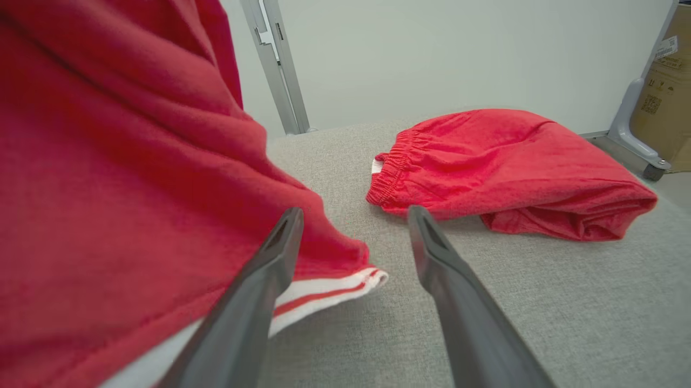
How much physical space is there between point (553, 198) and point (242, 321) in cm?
20.3

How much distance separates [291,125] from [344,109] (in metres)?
0.147

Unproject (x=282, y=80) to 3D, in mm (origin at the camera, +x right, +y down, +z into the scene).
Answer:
(-154, -274, 642)

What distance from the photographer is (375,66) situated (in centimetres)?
63.6

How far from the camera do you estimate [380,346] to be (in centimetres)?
16.2

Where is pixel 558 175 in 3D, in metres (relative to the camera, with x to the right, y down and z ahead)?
(0.146, -0.012, 0.180)

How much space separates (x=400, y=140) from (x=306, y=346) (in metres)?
0.194

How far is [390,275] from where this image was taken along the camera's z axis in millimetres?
194

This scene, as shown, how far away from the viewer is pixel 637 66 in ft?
2.109

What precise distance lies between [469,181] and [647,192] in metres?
0.108

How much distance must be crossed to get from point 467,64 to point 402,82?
15.9cm

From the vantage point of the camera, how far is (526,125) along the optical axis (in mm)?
250

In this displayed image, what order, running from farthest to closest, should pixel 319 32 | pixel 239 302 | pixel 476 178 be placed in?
pixel 319 32, pixel 476 178, pixel 239 302

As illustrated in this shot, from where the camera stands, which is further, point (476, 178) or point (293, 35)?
point (293, 35)

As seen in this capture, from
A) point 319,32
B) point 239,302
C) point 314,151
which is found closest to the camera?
point 239,302

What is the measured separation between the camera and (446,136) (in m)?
0.281

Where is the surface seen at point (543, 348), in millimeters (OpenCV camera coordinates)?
(112, 88, 147)

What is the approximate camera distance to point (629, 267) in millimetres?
172

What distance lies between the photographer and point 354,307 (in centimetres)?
18.1

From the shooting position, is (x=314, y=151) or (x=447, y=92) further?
(x=447, y=92)

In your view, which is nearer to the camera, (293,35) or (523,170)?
(523,170)

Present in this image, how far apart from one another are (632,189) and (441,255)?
6.77 inches

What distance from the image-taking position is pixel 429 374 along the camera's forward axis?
14.8 cm
